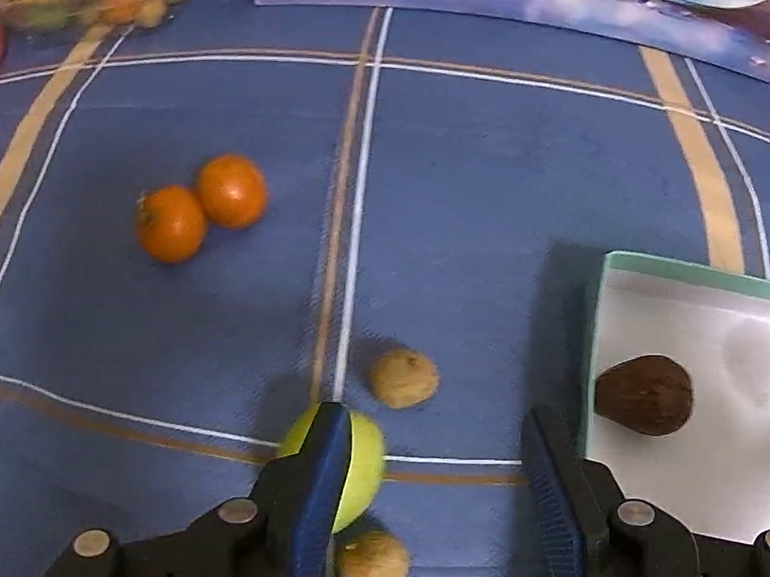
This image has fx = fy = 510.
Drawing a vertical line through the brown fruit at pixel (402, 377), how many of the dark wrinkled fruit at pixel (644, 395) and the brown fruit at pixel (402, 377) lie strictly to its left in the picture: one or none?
None.
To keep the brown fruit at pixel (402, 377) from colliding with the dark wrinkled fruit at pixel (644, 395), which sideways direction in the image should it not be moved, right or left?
Right.
